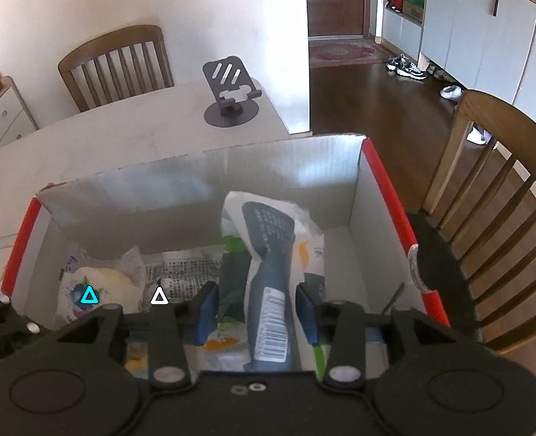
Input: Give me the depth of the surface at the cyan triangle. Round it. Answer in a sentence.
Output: Looking through the camera, the surface at the cyan triangle is about 18 cm away.
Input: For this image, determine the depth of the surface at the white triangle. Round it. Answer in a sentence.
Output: The z-distance from the camera to the surface at the white triangle is 22 cm.
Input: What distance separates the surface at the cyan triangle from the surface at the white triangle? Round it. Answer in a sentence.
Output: The distance of the surface at the cyan triangle from the surface at the white triangle is about 6 cm.
